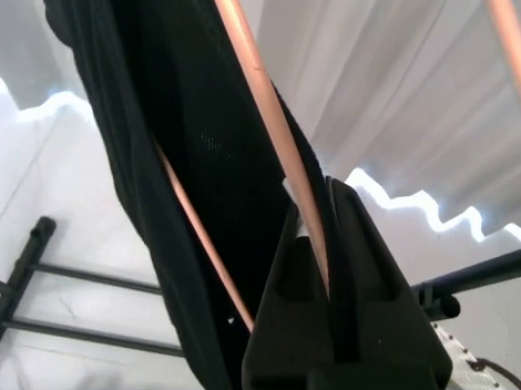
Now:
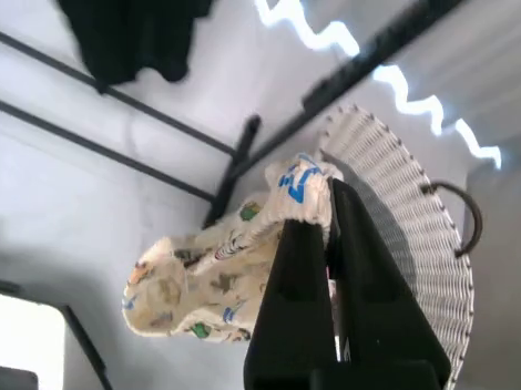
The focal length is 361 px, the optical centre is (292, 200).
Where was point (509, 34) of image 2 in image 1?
out of view
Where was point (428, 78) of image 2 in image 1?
[456, 196]
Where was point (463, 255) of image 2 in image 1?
out of view
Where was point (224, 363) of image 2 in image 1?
out of view
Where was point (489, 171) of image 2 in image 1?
out of view
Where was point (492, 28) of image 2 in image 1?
[505, 155]
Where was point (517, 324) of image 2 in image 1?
out of view
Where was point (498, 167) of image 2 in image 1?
out of view
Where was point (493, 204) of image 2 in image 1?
out of view
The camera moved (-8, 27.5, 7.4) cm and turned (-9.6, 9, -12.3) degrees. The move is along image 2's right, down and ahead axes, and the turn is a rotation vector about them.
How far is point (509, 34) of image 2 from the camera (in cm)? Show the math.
Same point in image 1: out of view, so can't triangulate
Estimated depth: about 92.4 cm
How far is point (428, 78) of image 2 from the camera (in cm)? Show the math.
Same point in image 1: (456, 196)
Lens distortion: small
Corrected for the turn = (456, 196) rotated by (9.6, -9, 12.3) degrees = (397, 165)
Parallax in y = 165 - 78 = 87 px
Pixels from centre = 165 - 200 = -35 px
Depth = (focal length * move down - pixels from centre * move ahead) / parallax = (361 * 27.5 - (-35) * 7.4) / 87 = (9927.5 - (-259)) / 87 = 10186.5 / 87 = 117.1 cm
